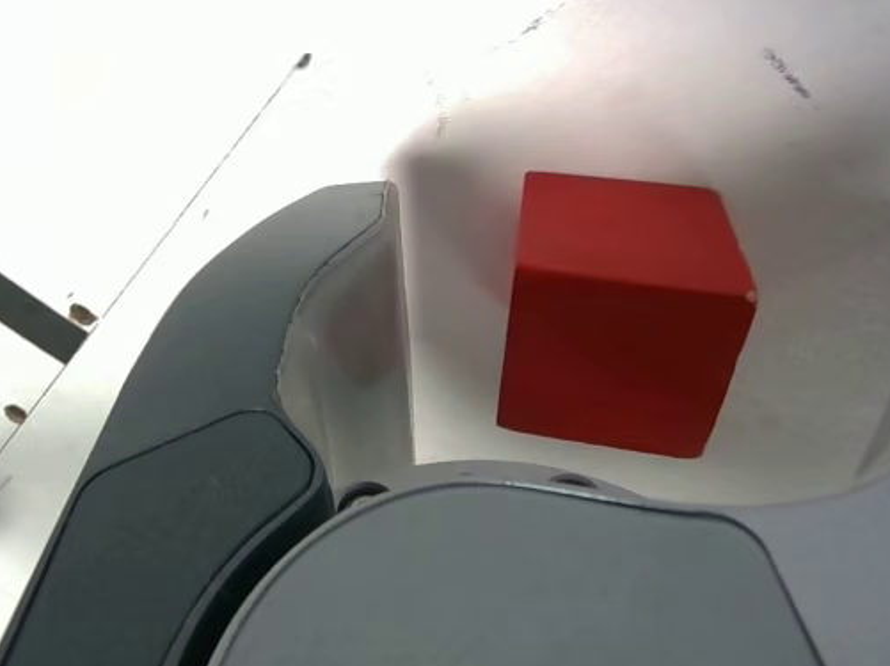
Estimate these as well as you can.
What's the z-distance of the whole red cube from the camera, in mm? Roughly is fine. The camera sees the whole red cube at a depth of 119 millimeters.
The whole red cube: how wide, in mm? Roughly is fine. To fit around the whole red cube, the fingers should spread 40 millimeters.
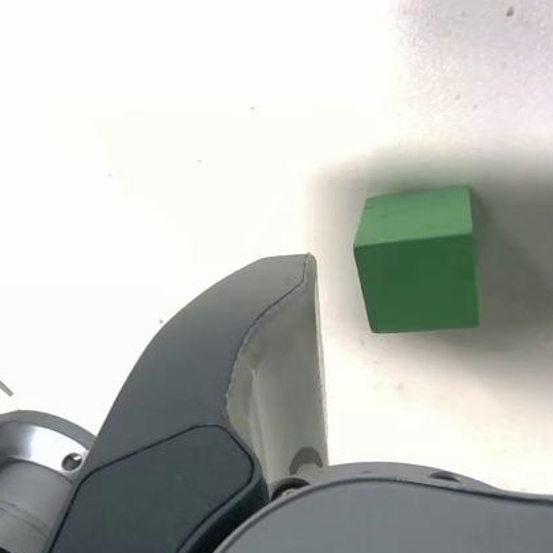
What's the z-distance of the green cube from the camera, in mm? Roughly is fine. The camera sees the green cube at a depth of 175 millimeters.
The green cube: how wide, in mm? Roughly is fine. To fit around the green cube, the fingers should spread 40 millimeters.
